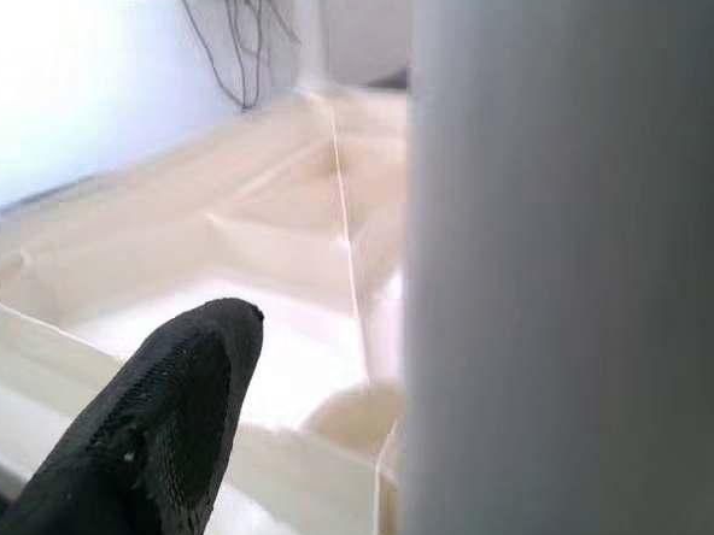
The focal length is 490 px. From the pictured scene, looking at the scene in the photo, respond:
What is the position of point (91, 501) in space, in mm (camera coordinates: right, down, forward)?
(-31, 28, 59)

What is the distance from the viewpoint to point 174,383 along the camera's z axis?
7.0cm

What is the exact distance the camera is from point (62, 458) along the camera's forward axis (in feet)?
0.20

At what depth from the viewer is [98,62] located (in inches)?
32.36

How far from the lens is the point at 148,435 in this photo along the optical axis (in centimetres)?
6.5

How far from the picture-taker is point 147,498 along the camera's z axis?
64 mm

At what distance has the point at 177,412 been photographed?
69mm

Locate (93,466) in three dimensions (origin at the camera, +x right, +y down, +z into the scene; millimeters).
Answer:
(-32, 24, 60)

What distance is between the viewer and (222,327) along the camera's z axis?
0.08 meters

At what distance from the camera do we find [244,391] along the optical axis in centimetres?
8.9

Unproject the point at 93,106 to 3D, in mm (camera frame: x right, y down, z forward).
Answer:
(-451, -276, 833)

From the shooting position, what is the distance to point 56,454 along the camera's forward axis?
62mm
